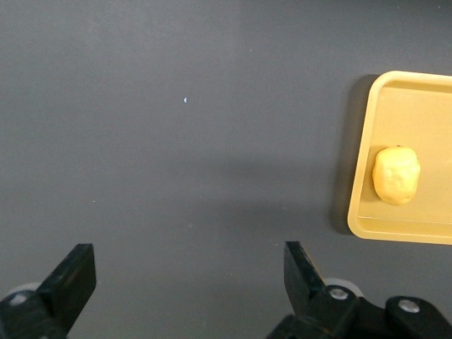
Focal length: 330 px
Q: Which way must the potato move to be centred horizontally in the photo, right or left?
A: left
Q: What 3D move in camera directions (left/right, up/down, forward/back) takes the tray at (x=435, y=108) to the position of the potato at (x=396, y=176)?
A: 3.2 inches left / 4.0 inches down / 1.3 inches back
